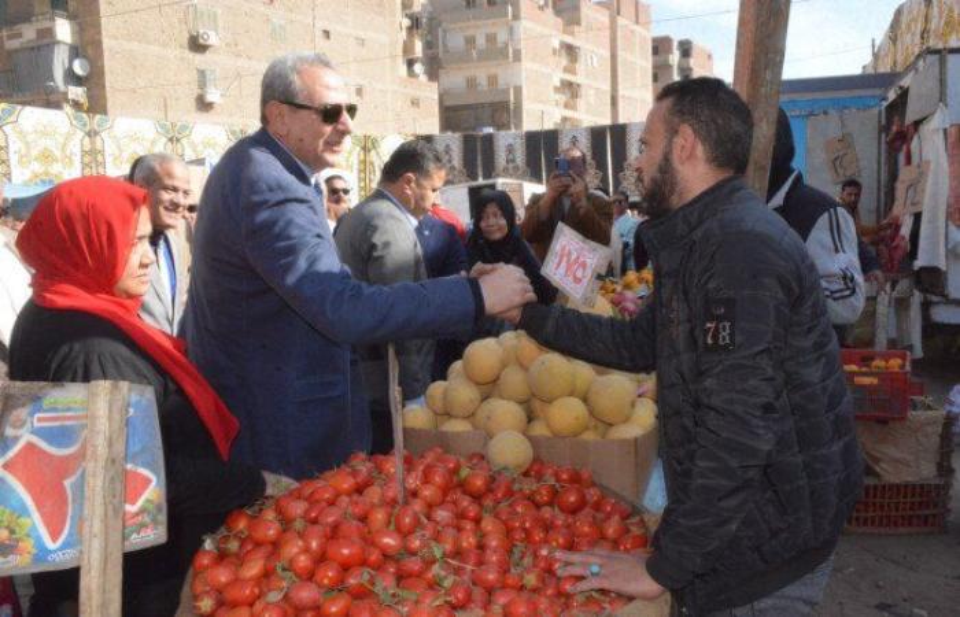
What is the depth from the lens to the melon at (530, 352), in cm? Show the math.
Edge pixels: (517, 338), (538, 357)
Real size parallel to the image plane ≈ 11.1 cm
Size in the image = √((538 − 517)² + (357 − 338)²) = 28 px
Focal length ≈ 790 px
Depth = focal length × real size ÷ size in the image = 790 × 11.1 ÷ 28 = 313.2 cm
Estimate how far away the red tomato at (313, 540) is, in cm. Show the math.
Edge pixels: (316, 524), (316, 556)
Real size parallel to the image plane ≈ 7.6 cm
Size in the image = 556 − 524 = 32 px
Depth = focal length × real size ÷ size in the image = 790 × 7.6 ÷ 32 = 187.6 cm
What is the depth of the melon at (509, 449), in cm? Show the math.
Edge pixels: (485, 451), (534, 451)
Real size parallel to the image plane ≈ 16.0 cm
Size in the image = 534 − 485 = 49 px
Depth = focal length × real size ÷ size in the image = 790 × 16.0 ÷ 49 = 258.0 cm
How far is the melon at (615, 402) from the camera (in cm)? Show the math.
Edge pixels: (612, 373), (612, 425)
Real size parallel to the image plane ≈ 19.0 cm
Size in the image = 425 − 373 = 52 px
Depth = focal length × real size ÷ size in the image = 790 × 19.0 ÷ 52 = 288.7 cm
